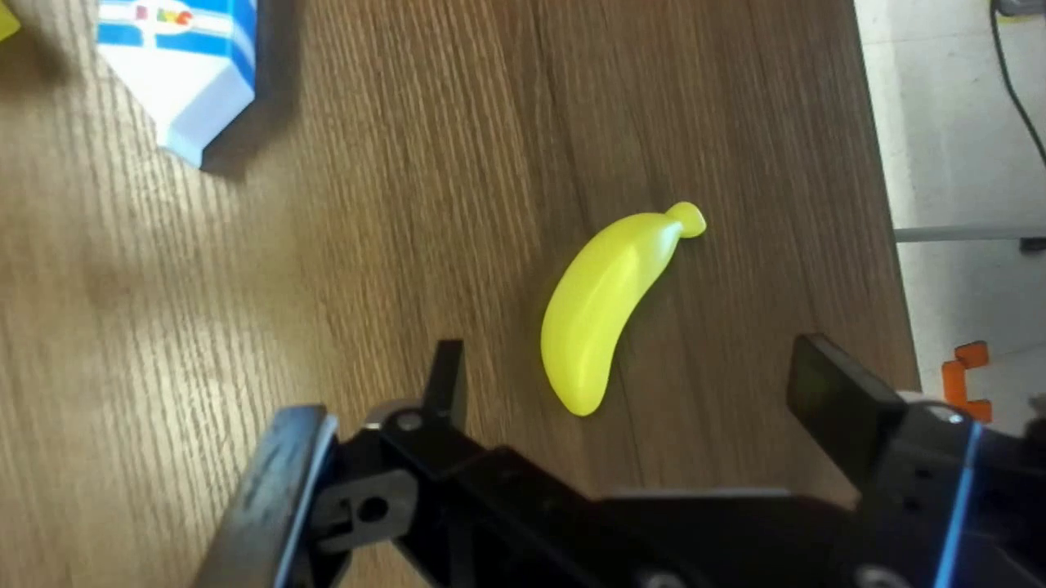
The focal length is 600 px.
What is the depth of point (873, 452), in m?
0.128
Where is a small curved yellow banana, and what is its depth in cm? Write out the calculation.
Position in the image: (601, 301)
Opposite edges: (551, 389), (657, 213)
Size in pixels = sqrt((657 - 551)^2 + (389 - 213)^2) = 205 px
True size ≈ 9.2 cm
Distance from the camera = focal length * true size / size in pixels = 600 * 9.2 / 205 = 26.9 cm
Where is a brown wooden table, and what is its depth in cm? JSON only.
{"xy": [368, 204], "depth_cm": 24.9}
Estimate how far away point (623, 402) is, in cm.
28.6
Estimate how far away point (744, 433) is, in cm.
30.7
